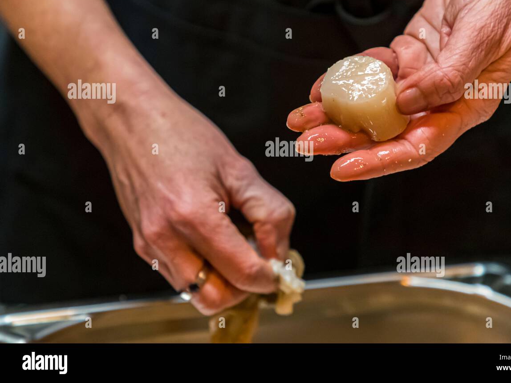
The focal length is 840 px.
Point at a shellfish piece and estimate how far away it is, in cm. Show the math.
Pixel: (362, 97)
Edge pixels: (333, 66), (397, 134)
Apparent size = √((397 - 333)² + (134 - 66)²) = 93 px
Actual size ≈ 4.2 cm
Distance from the camera = focal length × actual size / apparent size = 840 × 4.2 / 93 = 37.9 cm
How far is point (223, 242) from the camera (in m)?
0.403
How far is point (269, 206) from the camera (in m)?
0.431
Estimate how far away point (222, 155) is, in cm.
43.1
